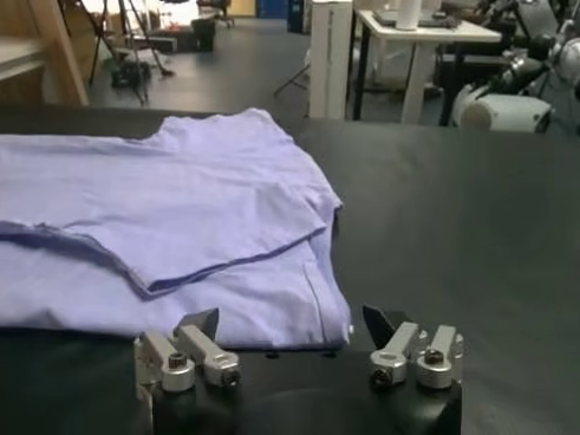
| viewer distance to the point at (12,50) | 40 in |
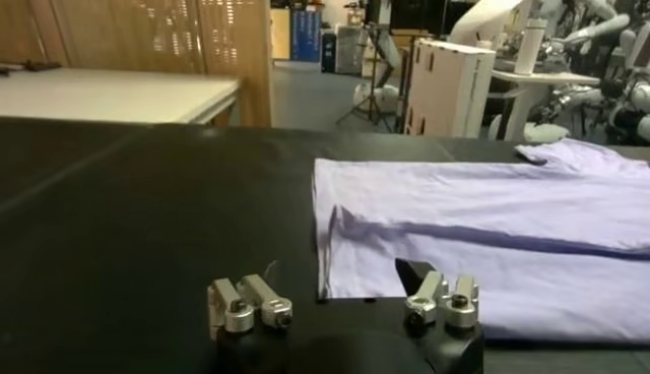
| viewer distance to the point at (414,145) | 22 in |
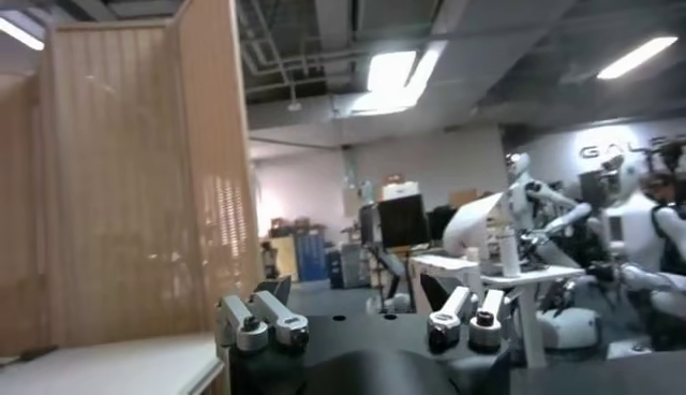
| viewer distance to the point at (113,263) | 55 in |
